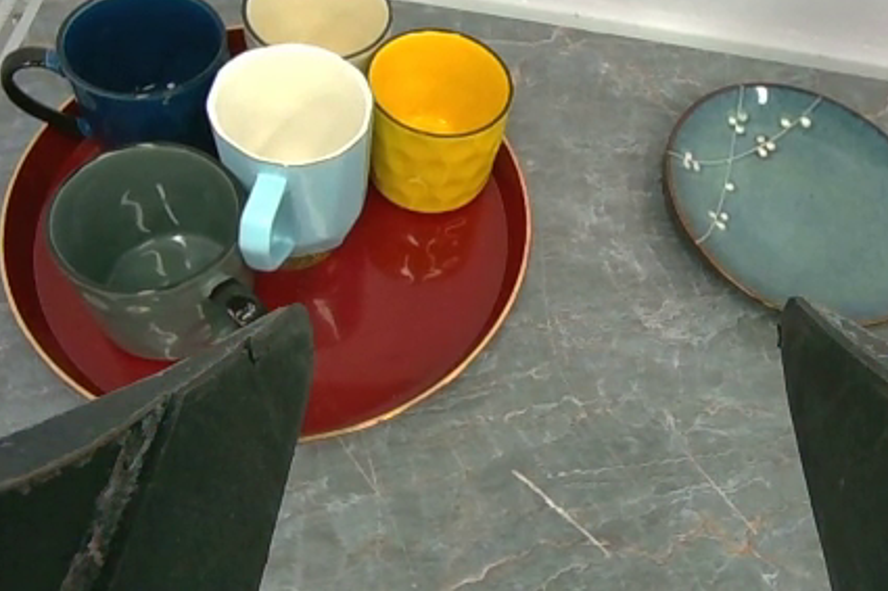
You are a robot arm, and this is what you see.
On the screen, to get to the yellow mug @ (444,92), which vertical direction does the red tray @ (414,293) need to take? up
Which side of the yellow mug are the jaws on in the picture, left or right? right
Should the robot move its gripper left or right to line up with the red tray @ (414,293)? left
